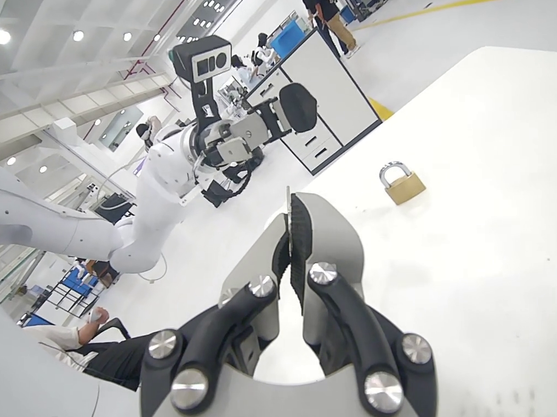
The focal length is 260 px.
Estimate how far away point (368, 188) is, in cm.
46.4
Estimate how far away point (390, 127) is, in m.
0.547
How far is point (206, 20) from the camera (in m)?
5.489
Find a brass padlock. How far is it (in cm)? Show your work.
Location: (402, 189)
Endpoints: (386, 190), (412, 172)
Span in pixels = sqrt((412 - 386)**2 + (190 - 172)**2) = 32 px
Physical span ~ 4.1 cm
Depth = focal length * physical span / span in pixels = 260 * 4.1 / 32 = 33.3 cm
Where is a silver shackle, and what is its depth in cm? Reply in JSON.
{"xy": [395, 163], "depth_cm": 34.8}
